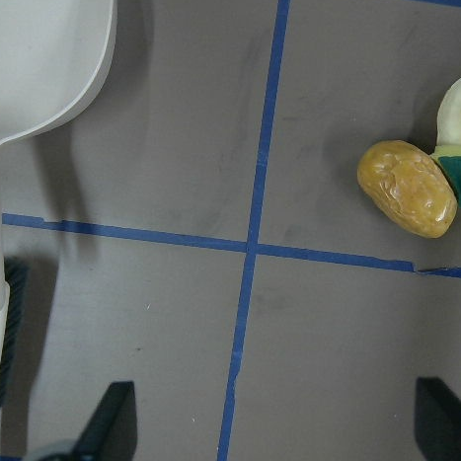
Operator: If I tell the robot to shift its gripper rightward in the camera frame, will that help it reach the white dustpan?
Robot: no
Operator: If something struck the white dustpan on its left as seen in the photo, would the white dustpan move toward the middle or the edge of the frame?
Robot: the middle
